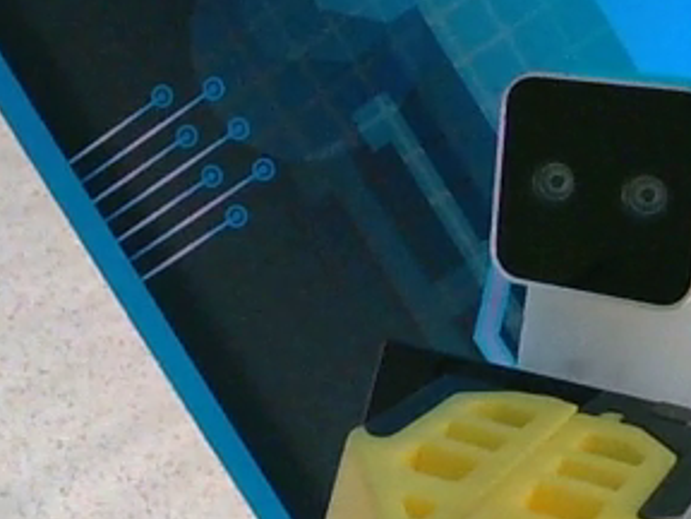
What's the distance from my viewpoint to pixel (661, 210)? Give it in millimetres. Somewhere near 170 millimetres.
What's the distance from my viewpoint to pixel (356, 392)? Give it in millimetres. 741 millimetres or so.
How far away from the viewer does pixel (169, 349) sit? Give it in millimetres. 758 millimetres or so.
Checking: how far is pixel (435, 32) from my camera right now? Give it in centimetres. The camera is 69.5 centimetres from pixel (435, 32).
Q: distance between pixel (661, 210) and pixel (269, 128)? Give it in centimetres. Estimated: 58.8 centimetres.
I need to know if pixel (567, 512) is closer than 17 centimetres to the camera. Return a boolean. True
